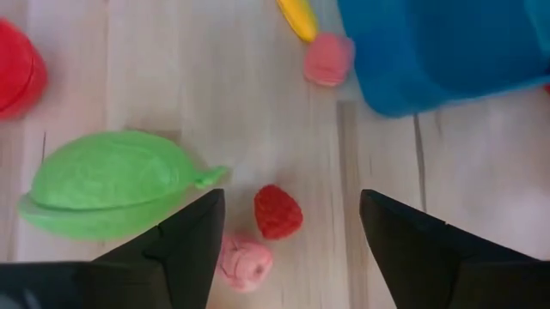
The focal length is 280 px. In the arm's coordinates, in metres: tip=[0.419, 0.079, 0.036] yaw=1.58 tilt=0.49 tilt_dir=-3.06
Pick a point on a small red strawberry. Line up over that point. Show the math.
Small red strawberry: pixel (277, 211)
Going straight down, the gripper lands at: (297, 198)
Error right in the image: about -0.010 m
Error up in the image: about -0.007 m
Image right, in the arm's axes = (cos(yaw), sin(yaw)) = (cos(1.58), sin(1.58)) = (-0.009, 1.000)
Image up, in the arm's axes = (-sin(yaw), cos(yaw)) = (-1.000, -0.009)
Move = error right * image right + error up * image up = -0.010 * (-0.009, 1.000) + (-0.007) * (-1.000, -0.009) = (0.007, -0.010) m
New position = tip + move = (0.419, 0.079) + (0.007, -0.010) = (0.426, 0.069) m
Length of the move = sqrt(0.007^2 + (-0.010)^2) = 0.012 m
Lined up before moving (within 0.02 m)? 0.012 < 0.02, so yes
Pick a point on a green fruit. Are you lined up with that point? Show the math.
Green fruit: pixel (113, 182)
Going straight down, the gripper lands at: (297, 198)
Error right in the image: about -0.073 m
Error up in the image: about 0.007 m
Image right, in the arm's axes = (cos(yaw), sin(yaw)) = (cos(1.58), sin(1.58)) = (-0.009, 1.000)
Image up, in the arm's axes = (-sin(yaw), cos(yaw)) = (-1.000, -0.009)
Move = error right * image right + error up * image up = -0.073 * (-0.009, 1.000) + 0.007 * (-1.000, -0.009) = (-0.006, -0.073) m
New position = tip + move = (0.419, 0.079) + (-0.006, -0.073) = (0.413, 0.006) m
Length of the move = sqrt((-0.006)^2 + (-0.073)^2) = 0.073 m
Lined up (within 0.02 m)? 0.073 >= 0.02, so no
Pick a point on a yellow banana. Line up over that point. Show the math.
Yellow banana: pixel (298, 18)
Going straight down, the gripper lands at: (297, 198)
Error right in the image: about 0.002 m
Error up in the image: about 0.098 m
Image right, in the arm's axes = (cos(yaw), sin(yaw)) = (cos(1.58), sin(1.58)) = (-0.009, 1.000)
Image up, in the arm's axes = (-sin(yaw), cos(yaw)) = (-1.000, -0.009)
Move = error right * image right + error up * image up = 0.002 * (-0.009, 1.000) + 0.098 * (-1.000, -0.009) = (-0.098, 0.001) m
New position = tip + move = (0.419, 0.079) + (-0.098, 0.001) = (0.321, 0.080) m
Length of the move = sqrt((-0.098)^2 + 0.001^2) = 0.098 m
Lined up before moving (within 0.02 m)? 0.098 >= 0.02, so no
